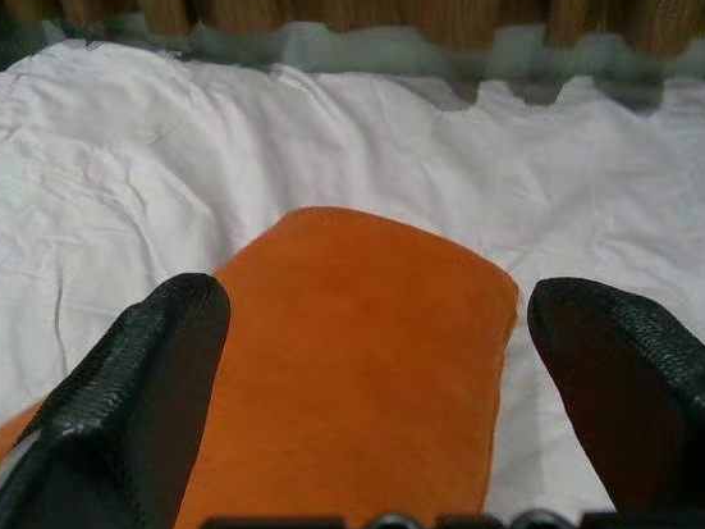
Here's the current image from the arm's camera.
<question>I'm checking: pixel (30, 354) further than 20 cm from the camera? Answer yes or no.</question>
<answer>yes</answer>
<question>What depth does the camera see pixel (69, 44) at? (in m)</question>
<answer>0.994</answer>
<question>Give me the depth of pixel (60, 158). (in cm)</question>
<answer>69.3</answer>
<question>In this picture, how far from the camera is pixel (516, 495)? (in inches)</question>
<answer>12.6</answer>
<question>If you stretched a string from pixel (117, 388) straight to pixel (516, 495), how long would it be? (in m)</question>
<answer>0.316</answer>
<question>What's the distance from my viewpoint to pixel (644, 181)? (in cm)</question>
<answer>62.1</answer>
